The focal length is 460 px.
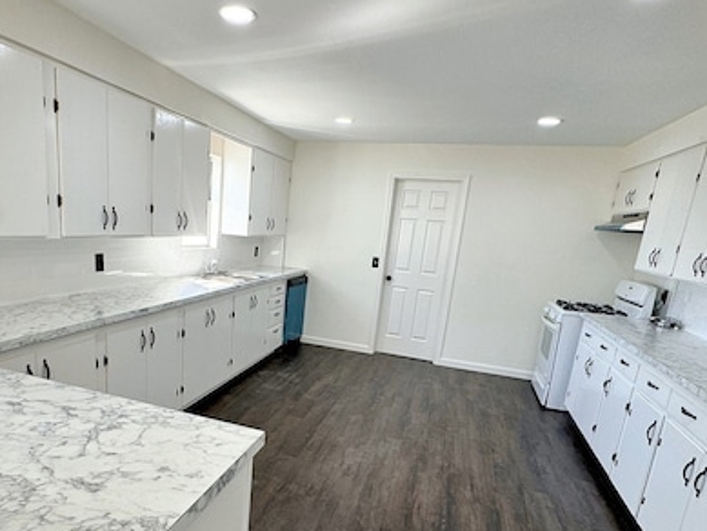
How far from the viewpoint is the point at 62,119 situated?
2.25 metres

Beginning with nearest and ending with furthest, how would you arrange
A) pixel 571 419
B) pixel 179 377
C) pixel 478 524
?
pixel 478 524 < pixel 179 377 < pixel 571 419

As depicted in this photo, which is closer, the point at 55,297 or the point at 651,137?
the point at 55,297

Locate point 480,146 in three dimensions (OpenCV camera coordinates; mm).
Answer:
(1222, -1152, 5265)

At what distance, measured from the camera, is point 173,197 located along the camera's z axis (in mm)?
3212

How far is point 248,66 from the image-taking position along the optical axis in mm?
2990

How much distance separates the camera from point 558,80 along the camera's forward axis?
311 centimetres

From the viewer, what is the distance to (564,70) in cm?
293

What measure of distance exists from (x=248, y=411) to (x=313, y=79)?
241 centimetres

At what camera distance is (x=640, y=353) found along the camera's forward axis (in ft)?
9.52

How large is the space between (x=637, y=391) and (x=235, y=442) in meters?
2.59

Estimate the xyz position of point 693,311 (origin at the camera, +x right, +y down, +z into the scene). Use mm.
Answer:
(2341, 382, 3726)

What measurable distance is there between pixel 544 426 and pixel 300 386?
6.74 ft

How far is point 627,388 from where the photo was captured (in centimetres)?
297

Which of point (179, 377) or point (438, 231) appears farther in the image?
point (438, 231)

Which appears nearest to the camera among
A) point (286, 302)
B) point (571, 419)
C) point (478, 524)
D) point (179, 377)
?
point (478, 524)

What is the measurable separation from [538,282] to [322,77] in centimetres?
326

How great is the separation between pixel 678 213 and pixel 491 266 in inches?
74.0

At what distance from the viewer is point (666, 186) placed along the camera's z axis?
3.91m

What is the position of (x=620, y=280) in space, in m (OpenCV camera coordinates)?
(2.49, 0.22, 4.98)

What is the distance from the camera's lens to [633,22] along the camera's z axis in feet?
7.67

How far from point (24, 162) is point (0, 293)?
0.73m

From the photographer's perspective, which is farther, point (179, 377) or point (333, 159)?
point (333, 159)
